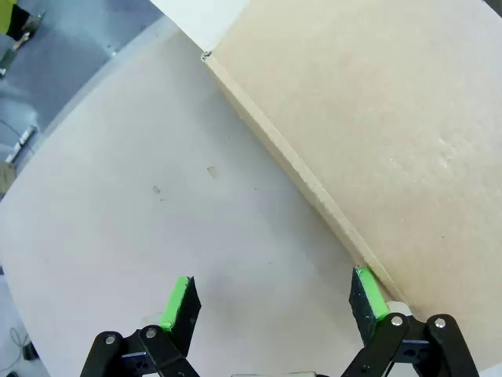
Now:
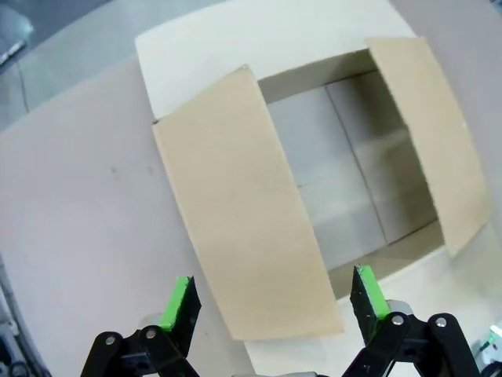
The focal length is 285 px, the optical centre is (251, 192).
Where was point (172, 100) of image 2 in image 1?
[225, 25]
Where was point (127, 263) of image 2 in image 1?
[213, 324]
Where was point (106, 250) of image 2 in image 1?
hidden
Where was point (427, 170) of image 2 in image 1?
out of view
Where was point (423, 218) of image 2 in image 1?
out of view
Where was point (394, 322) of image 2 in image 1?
on the gripper
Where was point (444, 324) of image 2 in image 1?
on the gripper
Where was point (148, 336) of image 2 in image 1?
on the gripper
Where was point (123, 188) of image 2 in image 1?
[177, 211]
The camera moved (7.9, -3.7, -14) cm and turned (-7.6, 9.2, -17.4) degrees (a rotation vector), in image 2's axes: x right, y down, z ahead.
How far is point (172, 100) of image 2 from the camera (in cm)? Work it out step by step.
Match in image 1: (225, 25)
Lens distortion: too large to triangulate
Depth by eye ≈ 28.9 cm
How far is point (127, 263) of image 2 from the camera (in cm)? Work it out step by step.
Match in image 1: (213, 324)
Lens distortion: too large to triangulate
Depth by eye ≈ 38.4 cm
